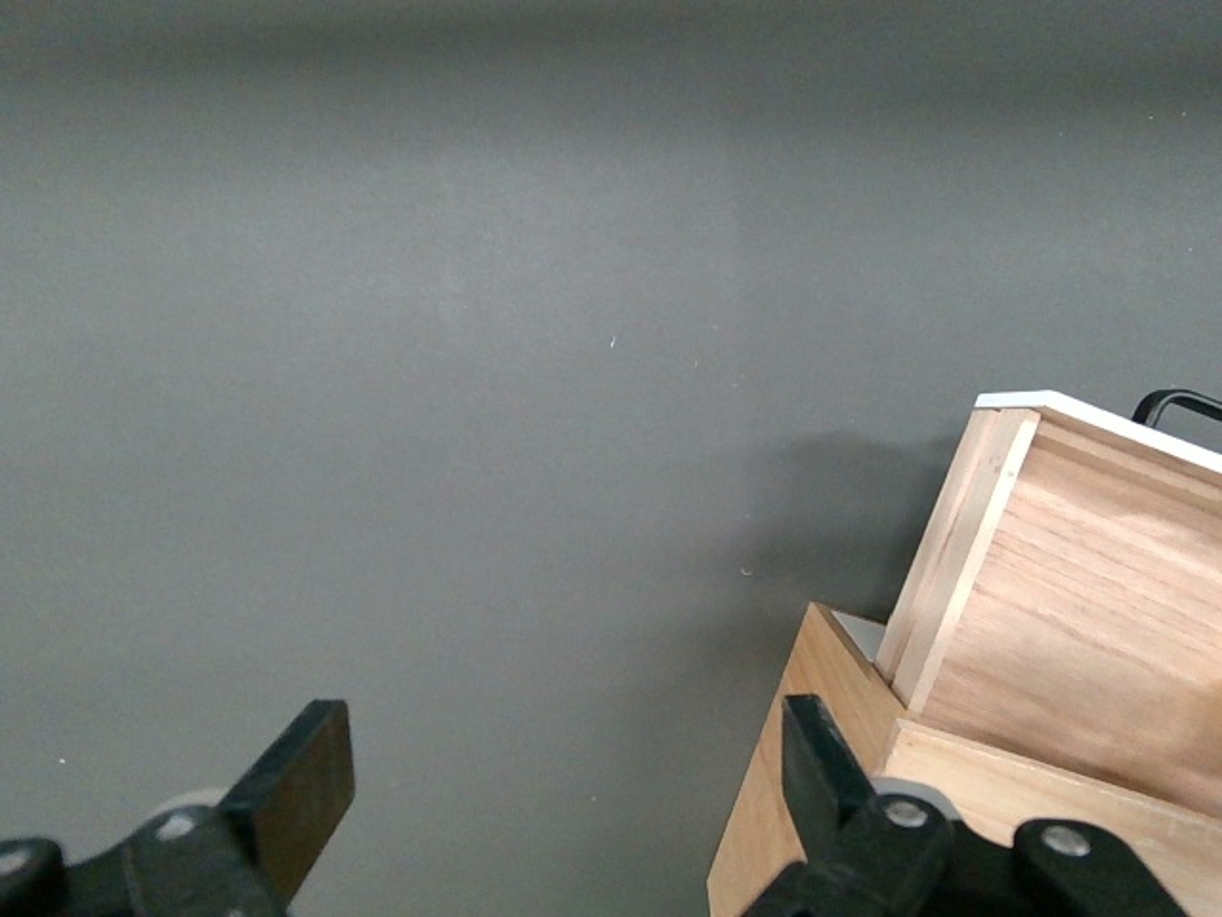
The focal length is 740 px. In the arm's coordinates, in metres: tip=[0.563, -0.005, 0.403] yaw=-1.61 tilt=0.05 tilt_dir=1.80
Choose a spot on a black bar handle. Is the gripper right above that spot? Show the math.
Black bar handle: pixel (1156, 402)
Going straight down, the gripper lands at: (630, 492)
Offset right in the image ≈ 0.300 m
Offset up in the image ≈ 0.066 m
Image right, in the arm's axes = (cos(yaw), sin(yaw)) = (cos(-1.61), sin(-1.61)) = (-0.039, -0.999)
Image up, in the arm's axes = (-sin(yaw), cos(yaw)) = (0.999, -0.039)
Move = offset right * image right + offset up * image up = 0.300 * (-0.039, -0.999) + 0.066 * (0.999, -0.039) = (0.054, -0.302) m
Target = tip + move = (0.563, -0.005) + (0.054, -0.302) = (0.617, -0.307) m
Length of the move = sqrt(0.054^2 + (-0.302)^2) = 0.307 m
Lined up (within 0.02 m)? 0.307 >= 0.02, so no
